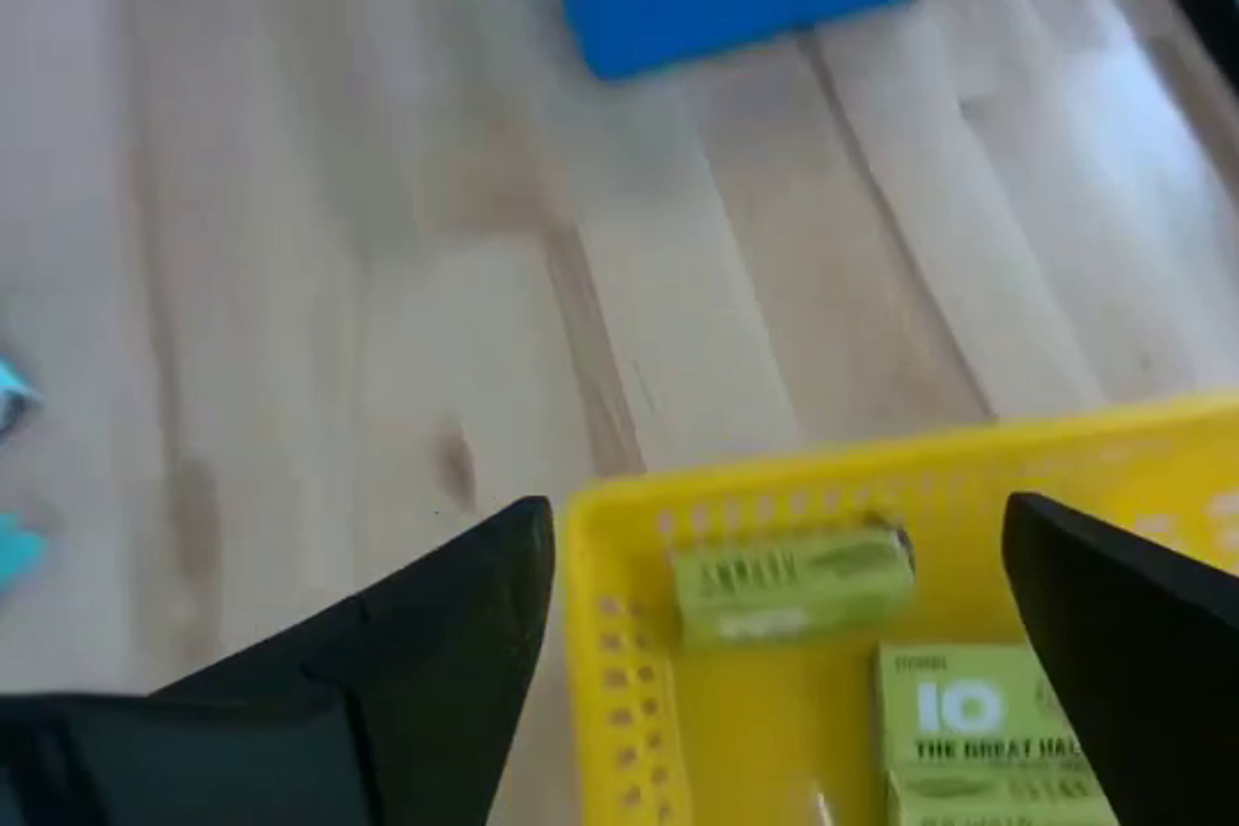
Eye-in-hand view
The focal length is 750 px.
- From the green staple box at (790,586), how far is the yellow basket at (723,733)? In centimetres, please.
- Roughly 4.4 centimetres.
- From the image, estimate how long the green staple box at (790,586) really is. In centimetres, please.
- Roughly 5.2 centimetres.
